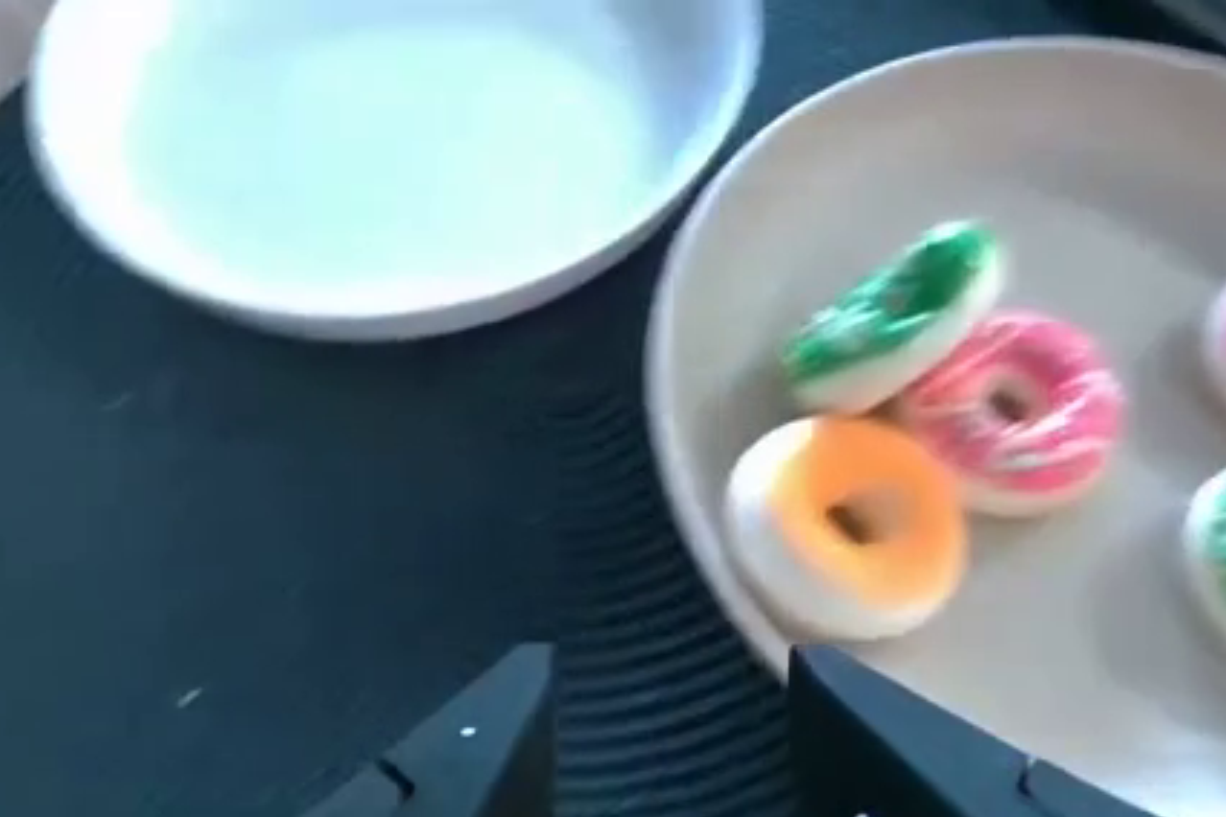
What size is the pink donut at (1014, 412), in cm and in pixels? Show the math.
Real size ≈ 4.1 cm
Edge pixels: (966, 341), (1083, 490)
Size in the image = √((1083 − 966)² + (490 − 341)²) = 189 px
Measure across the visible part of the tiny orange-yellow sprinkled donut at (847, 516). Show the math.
Real size ≈ 4.9 cm
Edge pixels: (729, 529), (965, 529)
Size in the image = 965 − 729 = 236 px
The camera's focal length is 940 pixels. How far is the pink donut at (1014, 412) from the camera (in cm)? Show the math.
Distance from the camera = focal length × real size / size in the image = 940 × 4.1 / 189 = 20.4 cm
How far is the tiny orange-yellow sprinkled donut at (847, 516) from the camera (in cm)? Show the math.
Distance from the camera = focal length × real size / size in the image = 940 × 4.9 / 236 = 19.5 cm
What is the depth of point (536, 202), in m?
0.255
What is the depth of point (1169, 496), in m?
0.210
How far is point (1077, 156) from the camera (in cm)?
24.0
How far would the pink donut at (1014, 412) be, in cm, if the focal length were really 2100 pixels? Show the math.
Distance from the camera = focal length × real size / size in the image = 2100 × 4.1 / 189 = 45.6 cm
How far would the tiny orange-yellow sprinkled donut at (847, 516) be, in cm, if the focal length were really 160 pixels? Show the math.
Distance from the camera = focal length × real size / size in the image = 160 × 4.9 / 236 = 3.3 cm
